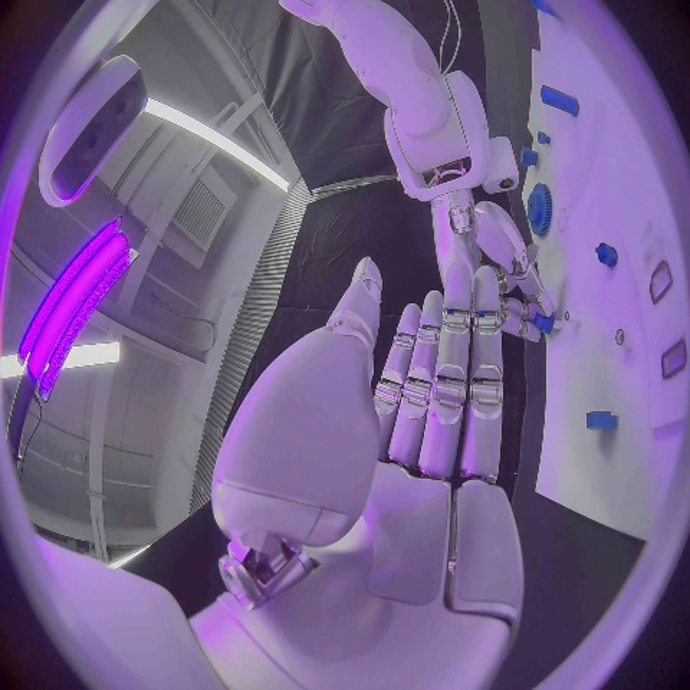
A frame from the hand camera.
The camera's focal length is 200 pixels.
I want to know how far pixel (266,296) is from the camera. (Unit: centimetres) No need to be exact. 128 centimetres
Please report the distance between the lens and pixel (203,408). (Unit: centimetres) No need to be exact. 136 centimetres
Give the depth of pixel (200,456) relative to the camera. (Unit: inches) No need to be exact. 49 inches
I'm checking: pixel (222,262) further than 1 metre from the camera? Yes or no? Yes
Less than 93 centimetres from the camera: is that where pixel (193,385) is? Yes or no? No
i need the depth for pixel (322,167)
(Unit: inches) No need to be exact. 43 inches
